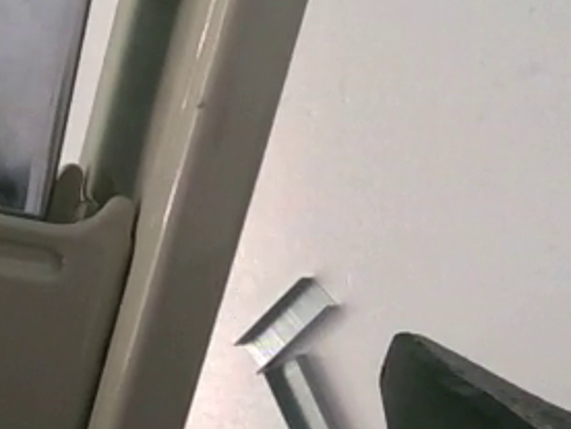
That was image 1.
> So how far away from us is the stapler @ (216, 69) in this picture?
3.4 inches
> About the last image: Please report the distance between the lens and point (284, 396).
11.5 inches
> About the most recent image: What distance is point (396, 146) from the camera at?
11.3 inches
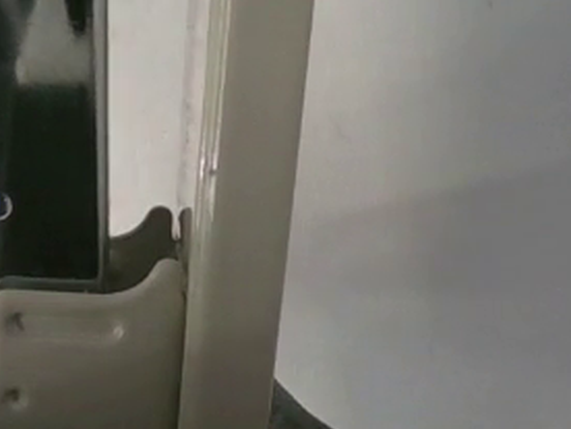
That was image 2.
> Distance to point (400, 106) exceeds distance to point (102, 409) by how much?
2.3 inches
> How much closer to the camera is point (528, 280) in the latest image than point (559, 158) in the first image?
4.4 inches
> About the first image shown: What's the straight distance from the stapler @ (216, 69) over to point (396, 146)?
8.0 inches
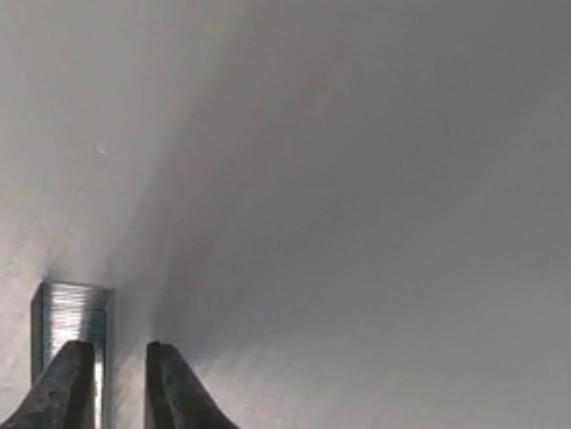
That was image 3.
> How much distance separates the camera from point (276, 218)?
5.5 inches
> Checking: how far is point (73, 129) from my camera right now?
5.3 inches
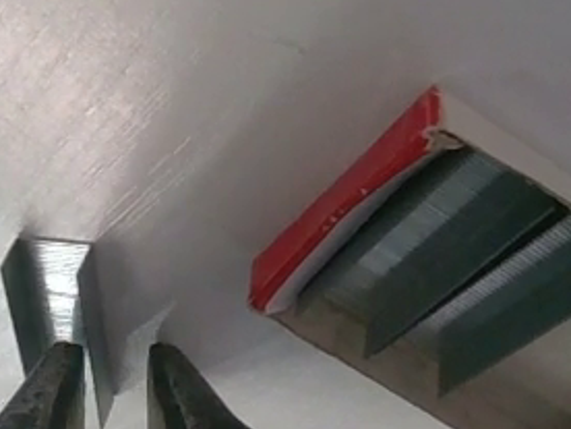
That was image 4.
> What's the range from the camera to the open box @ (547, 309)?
4.8 inches
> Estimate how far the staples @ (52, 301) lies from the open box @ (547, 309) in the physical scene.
2.9 inches
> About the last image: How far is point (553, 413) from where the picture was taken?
5.5 inches
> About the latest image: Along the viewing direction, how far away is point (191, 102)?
4.6 inches
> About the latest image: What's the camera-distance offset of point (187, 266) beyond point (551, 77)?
1.0 inches
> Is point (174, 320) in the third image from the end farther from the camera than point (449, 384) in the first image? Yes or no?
no
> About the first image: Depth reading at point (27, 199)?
3.6 inches
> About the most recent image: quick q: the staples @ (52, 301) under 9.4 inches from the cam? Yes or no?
yes
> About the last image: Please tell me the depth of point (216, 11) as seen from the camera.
4.3 inches
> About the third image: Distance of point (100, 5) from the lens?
5.0 inches
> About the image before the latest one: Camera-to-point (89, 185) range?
5.4 inches
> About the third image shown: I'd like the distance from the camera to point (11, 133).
5.3 inches
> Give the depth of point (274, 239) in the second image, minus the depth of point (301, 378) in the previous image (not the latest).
-2.6 inches
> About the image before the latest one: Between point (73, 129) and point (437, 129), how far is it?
2.1 inches
